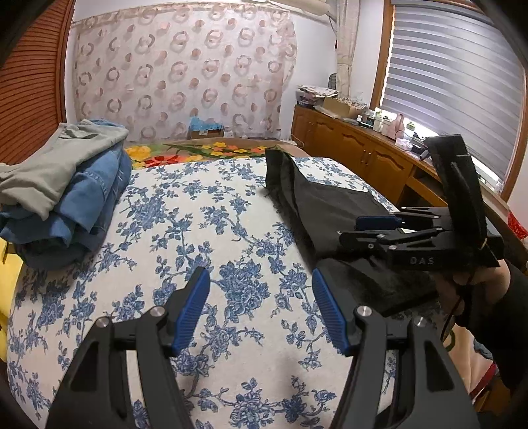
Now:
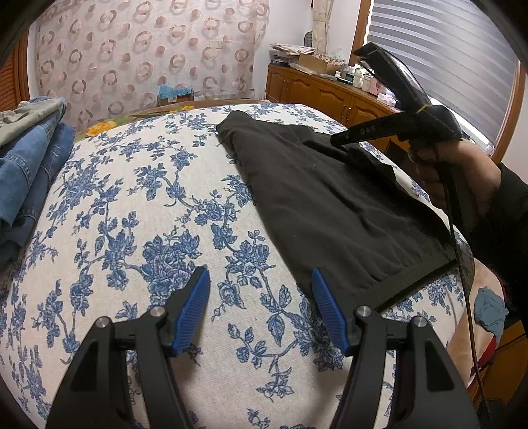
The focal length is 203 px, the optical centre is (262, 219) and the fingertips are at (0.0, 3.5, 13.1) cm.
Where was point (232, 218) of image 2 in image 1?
[282, 254]
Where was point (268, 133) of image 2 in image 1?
[305, 190]
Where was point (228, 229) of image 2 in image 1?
[279, 261]
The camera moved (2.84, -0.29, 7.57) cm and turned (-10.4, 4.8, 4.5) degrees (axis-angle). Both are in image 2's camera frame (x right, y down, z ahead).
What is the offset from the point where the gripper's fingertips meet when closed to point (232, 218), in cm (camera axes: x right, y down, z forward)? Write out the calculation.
Match in image 1: (282, 254)
Lens distortion: small
With the camera's turn undone = (282, 254) rotated by (10.4, -4.8, -4.5) degrees = (266, 216)
Parallax in x = 266 - 232 = 34 px
Pixels from centre = 266 - 262 = 4 px
Depth = (focal length * move right - pixels from centre * move ahead) / parallax = (203 * 2.84 - 4 * 7.57) / 34 = (576.52 - 30.28) / 34 = 546.24 / 34 = 16.1 cm
Right of the camera = (x - centre x) * depth / focal length = (232 - 262) * 16.1 / 203 = -2.4 cm
Down from the camera = (y - centre y) * depth / focal length = (218 - 219) * 16.1 / 203 = -0.1 cm
Offset = (right, down, depth) - fingertips = (-2.4, -0.1, 16.1) - (0.0, 3.5, 13.1) = (-2.4, -3.6, 3.0) cm
Would closing now pinch that exact spot? no
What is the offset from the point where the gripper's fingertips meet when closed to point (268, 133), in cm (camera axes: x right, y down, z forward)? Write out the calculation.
Match in image 1: (305, 190)
Lens distortion: small
With the camera's turn undone = (305, 190) rotated by (10.4, -4.8, -4.5) degrees = (285, 149)
Parallax in x = 285 - 268 = 17 px
Pixels from centre = 285 - 262 = 23 px
Depth = (focal length * move right - pixels from centre * move ahead) / parallax = (203 * 2.84 - 23 * 7.57) / 17 = (576.52 - 174.11) / 17 = 402.41 / 17 = 23.7 cm
Right of the camera: about 0.8 cm
Down from the camera: about -10.7 cm
Offset = (right, down, depth) - fingertips = (0.8, -10.7, 23.7) - (0.0, 3.5, 13.1) = (0.8, -14.2, 10.6) cm
Would closing now pinch that exact spot? no
